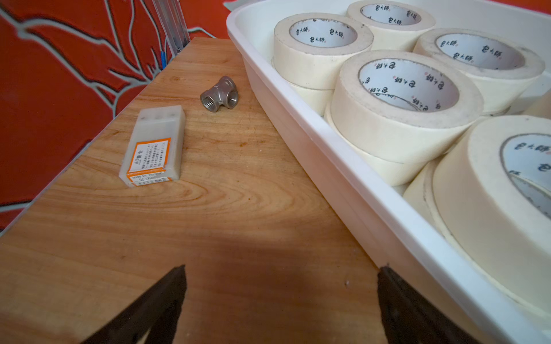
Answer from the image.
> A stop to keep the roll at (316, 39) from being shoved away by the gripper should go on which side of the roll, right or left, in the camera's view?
right
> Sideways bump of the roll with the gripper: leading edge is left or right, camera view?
right
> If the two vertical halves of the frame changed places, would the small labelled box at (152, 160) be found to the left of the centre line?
no
